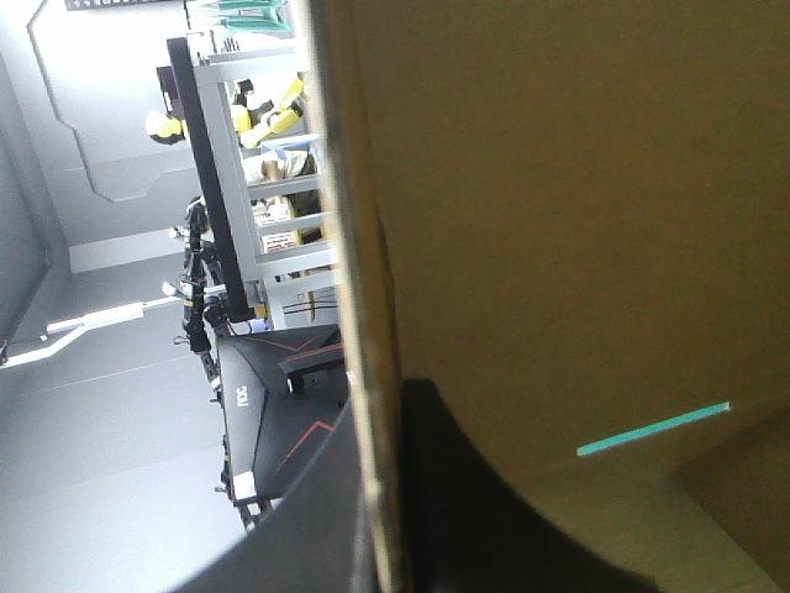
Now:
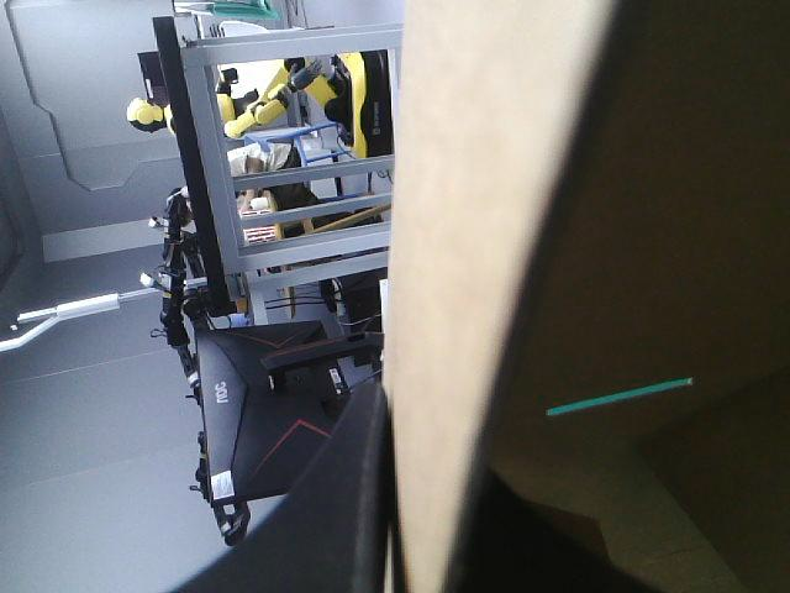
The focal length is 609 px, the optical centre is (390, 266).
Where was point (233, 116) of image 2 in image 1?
[250, 126]
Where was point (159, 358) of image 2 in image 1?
[182, 365]
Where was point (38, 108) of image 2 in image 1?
[62, 124]
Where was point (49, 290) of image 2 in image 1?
[77, 301]
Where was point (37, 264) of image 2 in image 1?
[65, 275]
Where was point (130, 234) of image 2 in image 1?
[154, 243]
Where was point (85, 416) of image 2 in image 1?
[113, 423]
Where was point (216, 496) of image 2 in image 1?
[239, 496]
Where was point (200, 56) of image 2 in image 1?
[213, 73]
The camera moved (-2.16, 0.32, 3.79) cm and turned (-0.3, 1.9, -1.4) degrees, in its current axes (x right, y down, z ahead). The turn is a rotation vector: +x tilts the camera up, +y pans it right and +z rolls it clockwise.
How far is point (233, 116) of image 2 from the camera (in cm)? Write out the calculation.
Same point in image 1: (250, 126)
Lens distortion: small
With the camera's turn undone = (250, 126) rotated by (0.3, -1.9, 1.4) degrees = (232, 118)
Shift in y = 118 - 116 = 2 px, too small to triangulate
Estimated depth ~ 323.4 cm
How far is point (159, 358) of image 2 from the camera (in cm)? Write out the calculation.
Same point in image 1: (182, 365)
Lens distortion: small
With the camera's turn undone = (182, 365) rotated by (0.3, -1.9, 1.4) degrees = (157, 357)
Shift in x = 157 - 159 = -2 px, too small to triangulate
Estimated depth ~ 376.7 cm
